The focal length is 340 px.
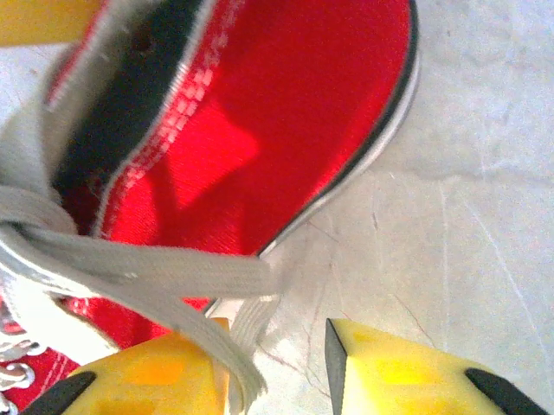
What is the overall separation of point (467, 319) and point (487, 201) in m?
0.036

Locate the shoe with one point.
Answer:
[286, 112]

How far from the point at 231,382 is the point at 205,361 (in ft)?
0.089

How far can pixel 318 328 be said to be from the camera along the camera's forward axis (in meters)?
0.116

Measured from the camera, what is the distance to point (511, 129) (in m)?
0.091

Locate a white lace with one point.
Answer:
[156, 268]

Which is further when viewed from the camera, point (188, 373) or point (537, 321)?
point (537, 321)

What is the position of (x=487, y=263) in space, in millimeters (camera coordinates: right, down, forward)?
(62, 16, 97)

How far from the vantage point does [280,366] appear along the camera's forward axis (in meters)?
0.123

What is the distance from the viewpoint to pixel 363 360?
6.8 cm

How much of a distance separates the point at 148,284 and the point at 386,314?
0.076 meters

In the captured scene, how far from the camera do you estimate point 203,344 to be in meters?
0.075

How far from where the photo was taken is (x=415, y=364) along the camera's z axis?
69 millimetres

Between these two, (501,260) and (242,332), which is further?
(242,332)

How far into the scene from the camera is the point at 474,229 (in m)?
0.097

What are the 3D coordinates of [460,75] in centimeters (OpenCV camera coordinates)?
(5.2, -3.7, 9.3)

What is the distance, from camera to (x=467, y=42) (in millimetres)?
91

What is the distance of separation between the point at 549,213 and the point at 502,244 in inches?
0.54

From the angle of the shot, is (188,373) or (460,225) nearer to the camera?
(188,373)
